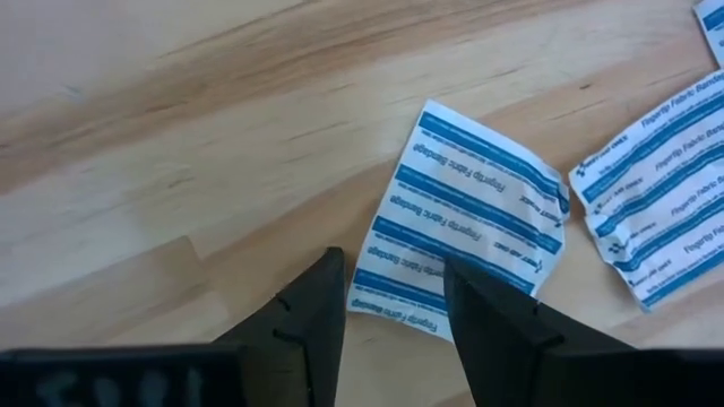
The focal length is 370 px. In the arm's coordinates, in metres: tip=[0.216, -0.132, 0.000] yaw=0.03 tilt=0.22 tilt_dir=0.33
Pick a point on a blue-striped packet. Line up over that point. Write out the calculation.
Blue-striped packet: pixel (473, 205)
Spot straight below the gripper: (399, 270)
Error right in the picture ≈ 0.022 m
Error up in the picture ≈ 0.019 m
Picture right, in the arm's axes = (cos(yaw), sin(yaw)) = (cos(0.03), sin(0.03)) = (1.000, 0.030)
Picture up, in the arm's axes = (-sin(yaw), cos(yaw)) = (-0.030, 1.000)
Move = error right * picture right + error up * picture up = 0.022 * (1.000, 0.030) + 0.019 * (-0.030, 1.000) = (0.021, 0.020) m
Target = tip + move = (0.216, -0.132) + (0.021, 0.020) = (0.237, -0.112) m
Distance to move = sqrt(0.021^2 + 0.020^2) = 0.029 m
Already lined up (within 0.02 m)? 0.029 >= 0.02, so no
